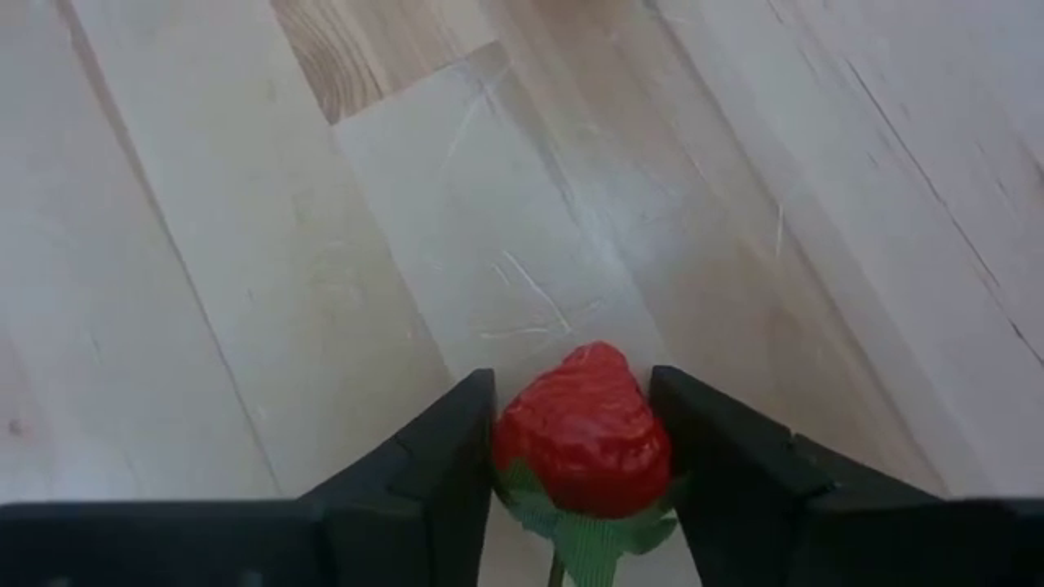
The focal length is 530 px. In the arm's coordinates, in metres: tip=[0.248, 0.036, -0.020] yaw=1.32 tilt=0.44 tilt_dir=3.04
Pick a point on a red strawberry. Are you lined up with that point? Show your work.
Red strawberry: pixel (579, 431)
Where the gripper would land: (576, 386)
Gap right in the picture ≈ 0.000 m
Gap up in the picture ≈ -0.005 m
Picture right, in the arm's axes = (cos(yaw), sin(yaw)) = (cos(1.32), sin(1.32)) = (0.248, 0.969)
Picture up, in the arm's axes = (-sin(yaw), cos(yaw)) = (-0.969, 0.248)
Move = gap right × picture right + gap up × picture up = 0.000 × (0.248, 0.969) + (-0.005) × (-0.969, 0.248) = (0.005, -0.001) m
Target = tip + move = (0.248, 0.036) + (0.005, -0.001) = (0.253, 0.035) m
Distance to move = √(0.005² + (-0.001)²) = 0.005 m
Lined up (within 0.02 m)? 0.005 < 0.02, so yes
